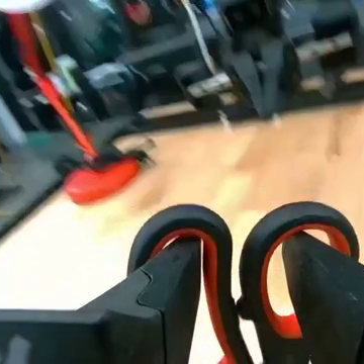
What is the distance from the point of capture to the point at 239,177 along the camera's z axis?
1.629 feet

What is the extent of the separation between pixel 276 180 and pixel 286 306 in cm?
21.0

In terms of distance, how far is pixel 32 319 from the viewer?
1.43 inches

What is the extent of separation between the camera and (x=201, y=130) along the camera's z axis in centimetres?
72.2

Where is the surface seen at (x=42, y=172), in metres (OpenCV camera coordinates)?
(-1.600, -0.110, 3.866)

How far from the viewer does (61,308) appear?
0.387 metres

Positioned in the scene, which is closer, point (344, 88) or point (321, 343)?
point (321, 343)

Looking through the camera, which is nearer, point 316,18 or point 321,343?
point 321,343

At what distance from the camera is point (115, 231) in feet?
1.604

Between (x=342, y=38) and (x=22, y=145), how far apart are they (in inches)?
220.32

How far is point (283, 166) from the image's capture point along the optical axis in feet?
1.574

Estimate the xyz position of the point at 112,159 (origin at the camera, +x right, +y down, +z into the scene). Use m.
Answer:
(-0.130, -0.043, 0.632)

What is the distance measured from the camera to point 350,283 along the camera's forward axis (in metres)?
0.064

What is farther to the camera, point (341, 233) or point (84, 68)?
point (84, 68)

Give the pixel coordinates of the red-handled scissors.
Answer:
(243, 265)

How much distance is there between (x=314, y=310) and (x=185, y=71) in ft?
1.059

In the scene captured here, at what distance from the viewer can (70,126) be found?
2.100 ft

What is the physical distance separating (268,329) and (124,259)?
1.126ft
